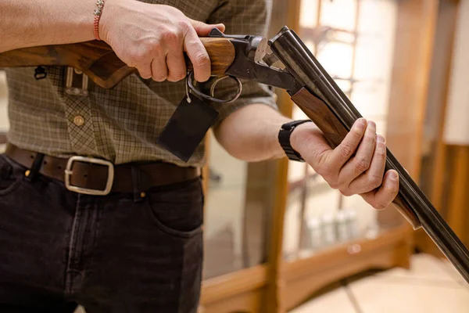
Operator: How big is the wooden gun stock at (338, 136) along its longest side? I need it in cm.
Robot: 26.6 cm
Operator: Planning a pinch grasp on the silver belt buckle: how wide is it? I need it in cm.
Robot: 7.6 cm
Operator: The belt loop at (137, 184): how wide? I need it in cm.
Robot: 1.2 cm
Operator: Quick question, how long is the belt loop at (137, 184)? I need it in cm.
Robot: 5.7 cm
